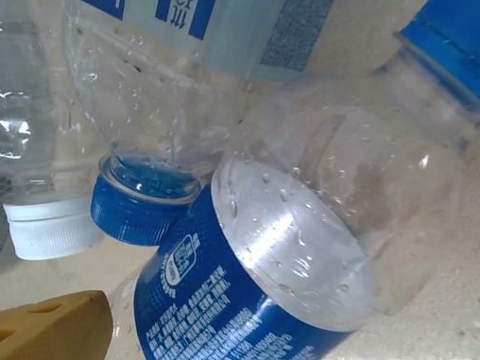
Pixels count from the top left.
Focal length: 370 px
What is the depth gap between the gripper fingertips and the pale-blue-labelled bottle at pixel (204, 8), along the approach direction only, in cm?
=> 1.6 centimeters
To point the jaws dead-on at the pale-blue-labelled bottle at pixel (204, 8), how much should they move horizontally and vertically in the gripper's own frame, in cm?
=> Left by 2.0 centimeters / up by 6.9 centimeters
